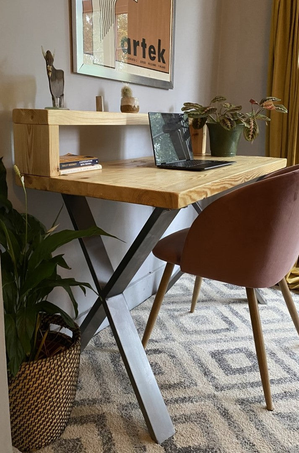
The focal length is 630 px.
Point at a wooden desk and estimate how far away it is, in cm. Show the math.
Pixel: (98, 260)
Edge pixels: (150, 434), (152, 158)
Apparent span = sqrt((152 - 150)^2 + (434 - 158)^2) = 276 px
Actual span ≈ 89.3 cm
Distance from the camera = focal length * actual span / apparent span = 630 * 89.3 / 276 = 203.8 cm
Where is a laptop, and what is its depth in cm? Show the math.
Pixel: (175, 143)
Edge pixels: (148, 115), (209, 169)
Apparent span = sqrt((209 - 148)^2 + (169 - 115)^2) = 81 px
Actual span ≈ 31.2 cm
Distance from the camera = focal length * actual span / apparent span = 630 * 31.2 / 81 = 242.7 cm
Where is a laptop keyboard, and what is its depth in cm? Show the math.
Pixel: (190, 163)
Edge pixels: (164, 164), (214, 161)
Apparent span = sqrt((214 - 164)^2 + (164 - 161)^2) = 50 px
Actual span ≈ 19.3 cm
Distance from the camera = focal length * actual span / apparent span = 630 * 19.3 / 50 = 243.2 cm
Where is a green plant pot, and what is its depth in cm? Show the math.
Pixel: (224, 140)
Edge pixels: (206, 123), (236, 151)
Apparent span = sqrt((236 - 206)^2 + (151 - 123)^2) = 41 px
Actual span ≈ 17.9 cm
Distance from the camera = focal length * actual span / apparent span = 630 * 17.9 / 41 = 275.0 cm
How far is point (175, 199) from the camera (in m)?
1.797
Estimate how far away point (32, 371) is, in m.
1.853
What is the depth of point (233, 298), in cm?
297.1
